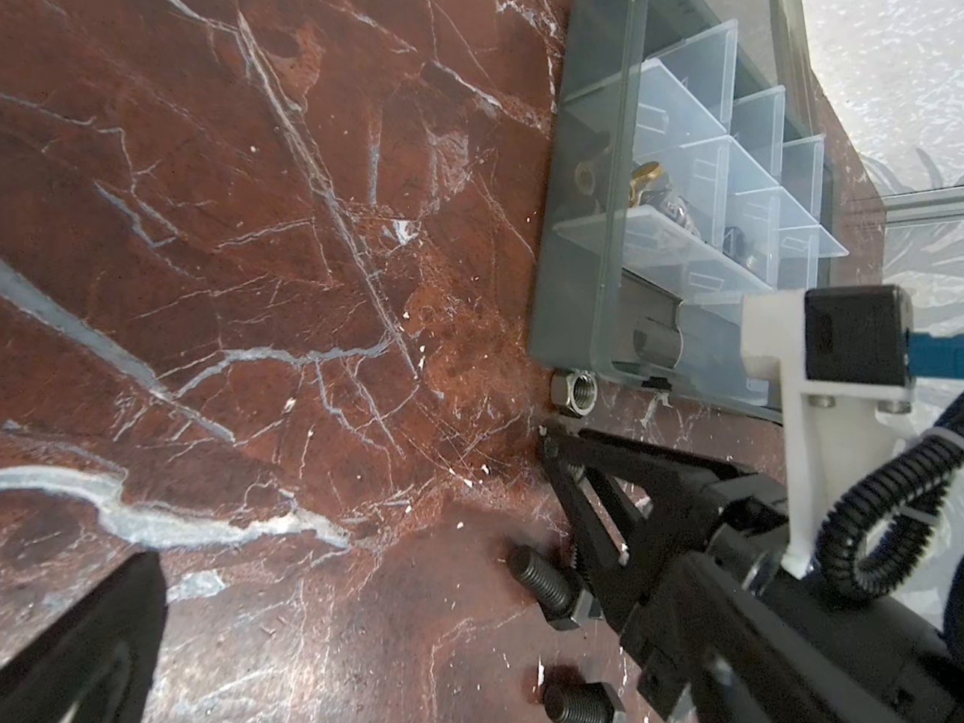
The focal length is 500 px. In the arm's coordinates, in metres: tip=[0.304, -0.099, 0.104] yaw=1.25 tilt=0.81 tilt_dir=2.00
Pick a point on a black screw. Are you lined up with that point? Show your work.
Black screw: at (538, 575)
Spot straight below the gripper: (244, 474)
Error right in the picture ≈ 0.130 m
Error up in the picture ≈ -0.061 m
Picture right, in the arm's axes = (cos(yaw), sin(yaw)) = (cos(1.25), sin(1.25)) = (0.315, 0.949)
Picture up, in the arm's axes = (-sin(yaw), cos(yaw)) = (-0.949, 0.315)
Move = error right × picture right + error up × picture up = 0.130 × (0.315, 0.949) + (-0.061) × (-0.949, 0.315) = (0.099, 0.104) m
New position = tip + move = (0.304, -0.099) + (0.099, 0.104) = (0.403, 0.005) m
Length of the move = √(0.099² + 0.104²) = 0.144 m
Lined up (within 0.02 m)? 0.144 ≥ 0.02, so no
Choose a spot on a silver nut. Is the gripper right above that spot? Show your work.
Silver nut: at (572, 385)
Spot straight below the gripper: (244, 474)
Error right in the picture ≈ 0.164 m
Error up in the picture ≈ 0.018 m
Picture right, in the arm's axes = (cos(yaw), sin(yaw)) = (cos(1.25), sin(1.25)) = (0.315, 0.949)
Picture up, in the arm's axes = (-sin(yaw), cos(yaw)) = (-0.949, 0.315)
Move = error right × picture right + error up × picture up = 0.164 × (0.315, 0.949) + 0.018 × (-0.949, 0.315) = (0.035, 0.161) m
New position = tip + move = (0.304, -0.099) + (0.035, 0.161) = (0.339, 0.062) m
Length of the move = √(0.035² + 0.161²) = 0.165 m
Lined up (within 0.02 m)? 0.165 ≥ 0.02, so no
